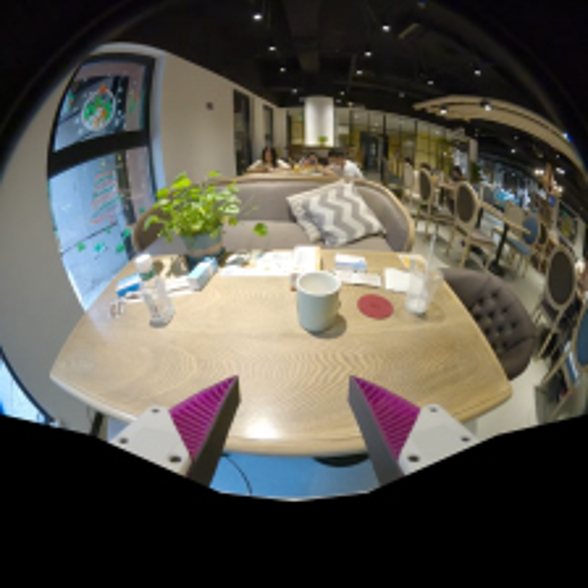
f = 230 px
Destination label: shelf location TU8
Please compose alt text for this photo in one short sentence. A robotic gripper faces a wooden café table holding a mug, a plant and assorted small items.
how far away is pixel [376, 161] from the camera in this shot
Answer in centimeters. about 517.9 cm
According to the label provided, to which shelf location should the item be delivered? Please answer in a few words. Shelf location TU8
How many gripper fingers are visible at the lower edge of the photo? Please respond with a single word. Two
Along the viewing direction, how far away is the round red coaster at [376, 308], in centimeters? about 52.2 cm
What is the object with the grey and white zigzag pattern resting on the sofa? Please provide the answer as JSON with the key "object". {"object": "cushion"}
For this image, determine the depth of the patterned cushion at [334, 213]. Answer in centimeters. about 130.3 cm
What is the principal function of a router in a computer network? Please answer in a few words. Forwarding data between networks
